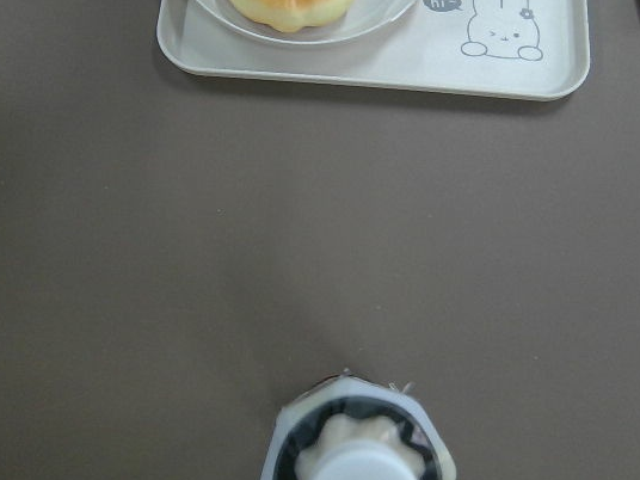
Compute the depth of point [558, 479] in camera coordinates. Give it in centimetres. Roughly is fine. Leave out the unit.
33
Could you tell me how far apart point [51, 31] and point [637, 49] really are? Give it in centimetres. Roughly is fine. Leave out the unit.
43
Tell me how far into the scene point [51, 31] sits, measured from the camera. Give it in centimetres. Roughly is fine. Leave out the unit.
40
What's the length of the vector from point [558, 479] to point [391, 30]? Give it in centimetres. Roughly is fine. Leave out the unit.
32
